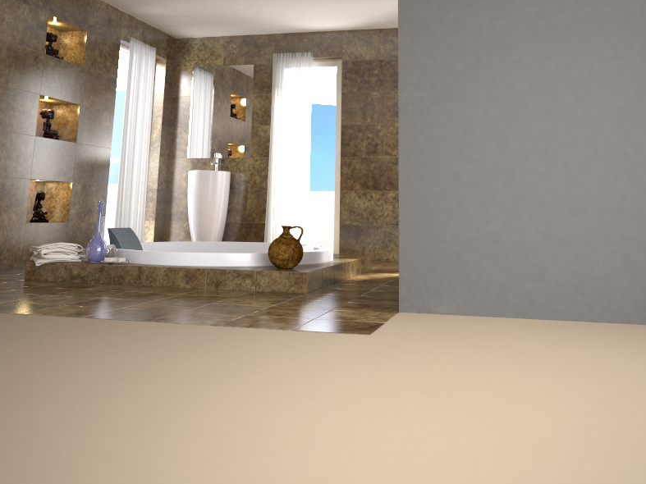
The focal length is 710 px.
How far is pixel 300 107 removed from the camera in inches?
309

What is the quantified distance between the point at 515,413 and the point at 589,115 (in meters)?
2.03

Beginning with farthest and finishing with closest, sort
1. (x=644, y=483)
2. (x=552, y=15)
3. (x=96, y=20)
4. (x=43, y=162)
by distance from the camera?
1. (x=96, y=20)
2. (x=43, y=162)
3. (x=552, y=15)
4. (x=644, y=483)

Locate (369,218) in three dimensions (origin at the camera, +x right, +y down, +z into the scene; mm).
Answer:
(495, -249, 7703)

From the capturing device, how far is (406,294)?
12.4ft

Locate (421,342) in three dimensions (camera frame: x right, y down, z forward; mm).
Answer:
(383, 373, 2942)

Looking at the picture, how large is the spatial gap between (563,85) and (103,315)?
2.50m

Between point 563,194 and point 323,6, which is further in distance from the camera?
point 323,6

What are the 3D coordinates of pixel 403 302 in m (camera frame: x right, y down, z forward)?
(0.41, 0.29, 3.78)

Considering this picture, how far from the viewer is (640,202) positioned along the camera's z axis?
3.45 m

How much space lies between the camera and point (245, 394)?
211cm

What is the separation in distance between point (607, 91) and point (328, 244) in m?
7.20

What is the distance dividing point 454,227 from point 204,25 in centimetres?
496

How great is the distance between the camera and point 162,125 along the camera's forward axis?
8113 millimetres

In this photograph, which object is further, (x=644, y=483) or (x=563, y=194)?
(x=563, y=194)

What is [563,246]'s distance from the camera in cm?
356

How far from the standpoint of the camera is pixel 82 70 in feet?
21.5

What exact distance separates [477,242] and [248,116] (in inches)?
191

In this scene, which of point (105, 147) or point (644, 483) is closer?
point (644, 483)

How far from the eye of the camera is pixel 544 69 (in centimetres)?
354

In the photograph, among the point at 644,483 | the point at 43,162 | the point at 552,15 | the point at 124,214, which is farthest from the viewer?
the point at 124,214

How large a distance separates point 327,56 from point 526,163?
4.60 metres

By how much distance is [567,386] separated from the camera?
2249mm
